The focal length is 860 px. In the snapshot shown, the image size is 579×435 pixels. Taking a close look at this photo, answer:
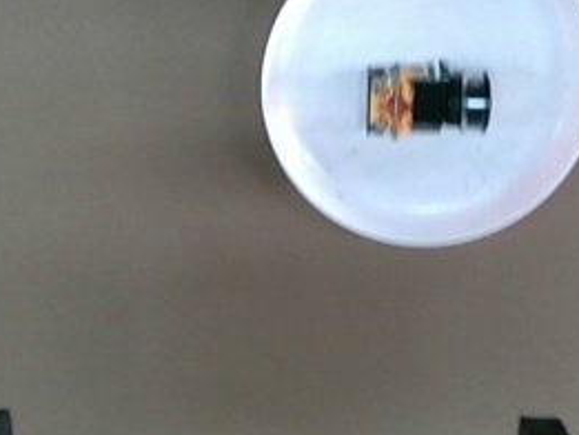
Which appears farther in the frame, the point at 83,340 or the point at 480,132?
the point at 83,340

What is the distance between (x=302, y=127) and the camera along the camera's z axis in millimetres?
487

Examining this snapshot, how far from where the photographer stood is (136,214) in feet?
1.696

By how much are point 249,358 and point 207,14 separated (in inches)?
8.63

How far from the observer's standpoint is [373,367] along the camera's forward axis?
0.556 meters

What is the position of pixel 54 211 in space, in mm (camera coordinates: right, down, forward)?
(-139, -4, 517)

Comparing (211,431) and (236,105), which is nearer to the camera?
(236,105)

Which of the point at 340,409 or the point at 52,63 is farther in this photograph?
the point at 340,409

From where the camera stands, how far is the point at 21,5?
0.467 metres

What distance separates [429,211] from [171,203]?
5.98 inches

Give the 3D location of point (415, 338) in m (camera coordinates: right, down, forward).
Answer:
(0.080, 0.075, 0.547)

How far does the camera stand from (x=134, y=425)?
0.577 m

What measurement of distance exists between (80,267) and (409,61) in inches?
9.16

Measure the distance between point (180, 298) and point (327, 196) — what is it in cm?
11.5

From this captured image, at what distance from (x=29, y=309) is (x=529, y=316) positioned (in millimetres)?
309

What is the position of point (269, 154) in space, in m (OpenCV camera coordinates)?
(-0.011, -0.037, 0.500)

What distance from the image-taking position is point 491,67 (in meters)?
0.474

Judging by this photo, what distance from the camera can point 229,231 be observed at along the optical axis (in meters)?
0.520

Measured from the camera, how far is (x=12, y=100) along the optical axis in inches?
19.28

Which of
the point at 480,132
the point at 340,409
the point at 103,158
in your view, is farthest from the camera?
the point at 340,409

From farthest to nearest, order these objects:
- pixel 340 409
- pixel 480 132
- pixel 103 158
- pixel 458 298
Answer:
pixel 340 409, pixel 458 298, pixel 103 158, pixel 480 132

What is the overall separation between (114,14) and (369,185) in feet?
0.572

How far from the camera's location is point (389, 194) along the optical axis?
1.659ft
